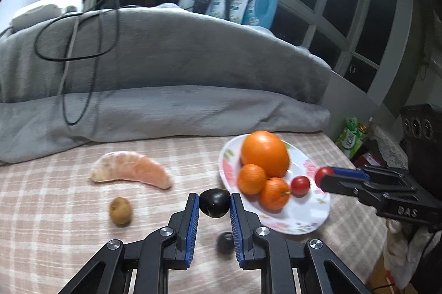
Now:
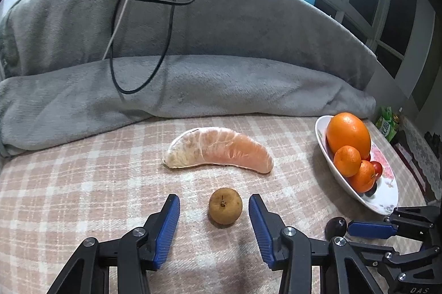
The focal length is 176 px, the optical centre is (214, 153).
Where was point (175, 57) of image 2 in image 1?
[106, 93]
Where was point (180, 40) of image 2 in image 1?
[113, 77]
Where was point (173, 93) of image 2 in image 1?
[103, 123]
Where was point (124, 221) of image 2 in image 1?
[62, 216]
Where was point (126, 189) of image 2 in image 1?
[66, 194]
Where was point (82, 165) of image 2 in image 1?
[42, 176]
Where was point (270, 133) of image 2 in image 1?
[185, 154]
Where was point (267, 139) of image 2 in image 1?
[179, 159]
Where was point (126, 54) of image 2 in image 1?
[75, 90]
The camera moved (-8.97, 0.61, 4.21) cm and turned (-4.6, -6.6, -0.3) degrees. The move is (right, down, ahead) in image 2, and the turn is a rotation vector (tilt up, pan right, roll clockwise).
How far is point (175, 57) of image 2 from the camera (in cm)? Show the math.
Match in image 1: (106, 93)
Lens distortion: too large to triangulate
Depth ≈ 18.3 cm
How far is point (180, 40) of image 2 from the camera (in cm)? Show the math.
Match in image 1: (113, 77)
Lens distortion: too large to triangulate
Depth ≈ 18.9 cm
